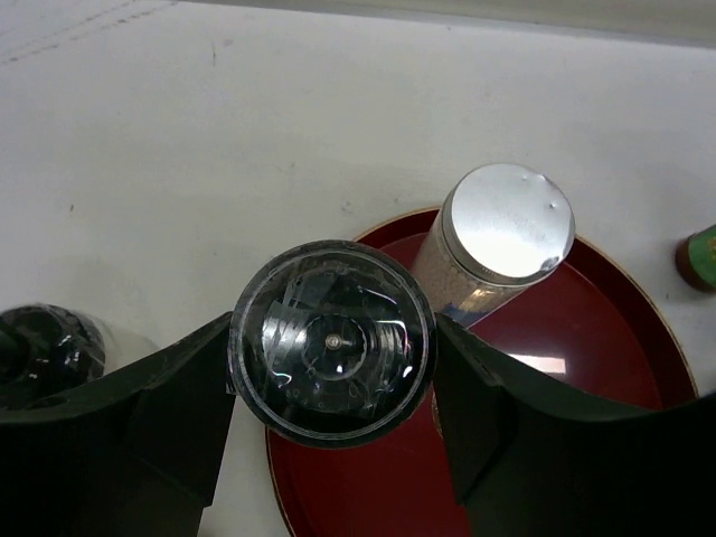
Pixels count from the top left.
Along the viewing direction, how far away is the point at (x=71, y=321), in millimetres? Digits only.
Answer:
216
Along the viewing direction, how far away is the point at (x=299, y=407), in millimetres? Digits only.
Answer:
128
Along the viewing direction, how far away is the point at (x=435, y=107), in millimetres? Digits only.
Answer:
397
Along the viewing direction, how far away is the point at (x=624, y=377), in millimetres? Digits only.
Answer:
327
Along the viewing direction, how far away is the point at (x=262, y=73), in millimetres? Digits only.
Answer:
398
